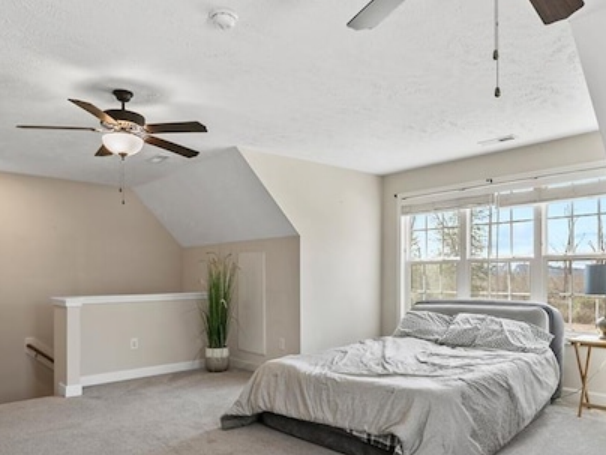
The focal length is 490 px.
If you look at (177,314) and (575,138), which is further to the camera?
(177,314)

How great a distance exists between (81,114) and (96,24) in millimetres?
1539

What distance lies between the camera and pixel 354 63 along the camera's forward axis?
3.01 meters

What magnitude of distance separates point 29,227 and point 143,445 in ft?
12.9

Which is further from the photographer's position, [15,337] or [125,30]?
[15,337]

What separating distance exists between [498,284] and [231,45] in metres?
3.77

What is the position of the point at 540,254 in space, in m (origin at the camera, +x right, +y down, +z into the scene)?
(2.36, 0.27, 4.80)

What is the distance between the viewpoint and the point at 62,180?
6.41 meters

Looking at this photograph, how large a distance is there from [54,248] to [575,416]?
6049mm

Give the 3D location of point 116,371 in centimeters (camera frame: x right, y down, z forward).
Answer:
(-202, 156, 523)

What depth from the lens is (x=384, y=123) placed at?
4151mm

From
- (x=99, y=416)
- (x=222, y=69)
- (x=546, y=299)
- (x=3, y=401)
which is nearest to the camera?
(x=222, y=69)

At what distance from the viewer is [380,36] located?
2680 millimetres

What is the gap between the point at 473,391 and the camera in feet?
9.67

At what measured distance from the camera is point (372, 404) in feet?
9.55

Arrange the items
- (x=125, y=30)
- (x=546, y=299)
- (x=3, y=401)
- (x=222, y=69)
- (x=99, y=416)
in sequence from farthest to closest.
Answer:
(x=3, y=401) → (x=546, y=299) → (x=99, y=416) → (x=222, y=69) → (x=125, y=30)

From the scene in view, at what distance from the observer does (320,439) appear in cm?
322

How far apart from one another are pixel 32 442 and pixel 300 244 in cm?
308

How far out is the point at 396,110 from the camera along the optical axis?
3.81m

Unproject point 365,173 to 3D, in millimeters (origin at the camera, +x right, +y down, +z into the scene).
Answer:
(770, -655, 6094)

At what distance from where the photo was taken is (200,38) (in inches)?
106

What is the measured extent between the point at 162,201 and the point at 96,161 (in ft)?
4.60

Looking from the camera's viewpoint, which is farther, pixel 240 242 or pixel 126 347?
pixel 240 242
